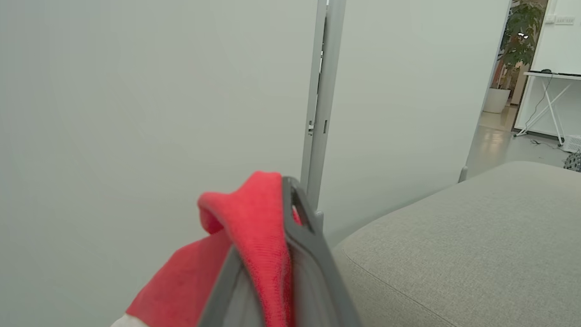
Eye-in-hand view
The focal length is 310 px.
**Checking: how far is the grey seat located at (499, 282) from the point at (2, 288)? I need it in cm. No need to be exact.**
74 cm

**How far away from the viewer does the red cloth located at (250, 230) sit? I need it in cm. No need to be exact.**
8 cm

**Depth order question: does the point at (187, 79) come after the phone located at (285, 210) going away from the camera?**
This photo doesn't show any phone.

